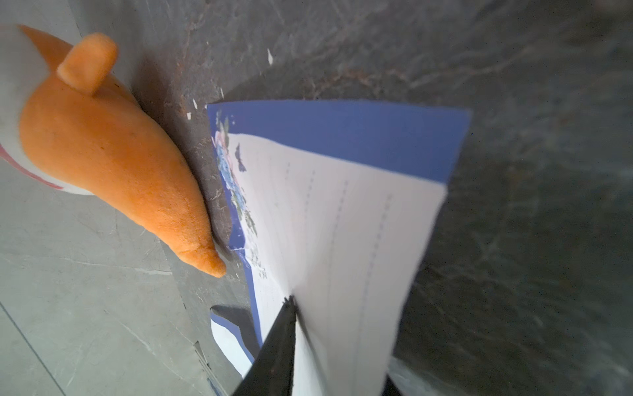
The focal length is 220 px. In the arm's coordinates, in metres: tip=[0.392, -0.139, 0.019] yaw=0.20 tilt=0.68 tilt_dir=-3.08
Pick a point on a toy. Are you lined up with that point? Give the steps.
Toy: pixel (103, 153)
Where the gripper would land if it went straight down: (315, 314)
Offset right in the image ≈ -0.128 m
Offset up in the image ≈ 0.053 m
Image right, in the arm's axes = (cos(yaw), sin(yaw)) = (cos(0.20), sin(0.20)) = (0.980, 0.199)
Image up, in the arm's axes = (-sin(yaw), cos(yaw)) = (-0.199, 0.980)
Move = offset right × image right + offset up × image up = -0.128 × (0.980, 0.199) + 0.053 × (-0.199, 0.980) = (-0.136, 0.026) m
Goal = tip + move = (0.392, -0.139) + (-0.136, 0.026) = (0.256, -0.113) m
Distance to move = √((-0.136)² + 0.026²) = 0.138 m
Lined up (within 0.02 m)? 0.138 ≥ 0.02, so no
